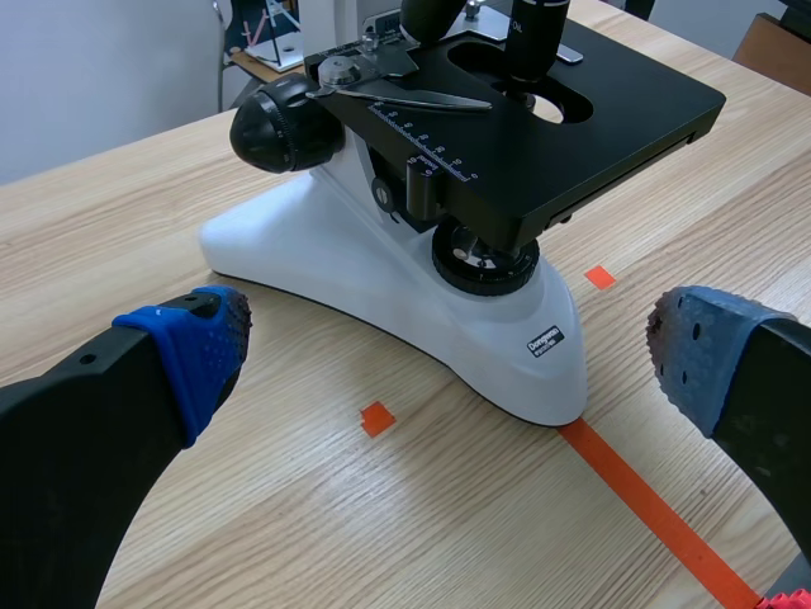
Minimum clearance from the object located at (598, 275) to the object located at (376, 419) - 7.8 inches
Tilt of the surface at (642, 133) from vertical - 87°
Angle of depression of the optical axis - 52°
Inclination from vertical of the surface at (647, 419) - 90°
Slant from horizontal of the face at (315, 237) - 24°
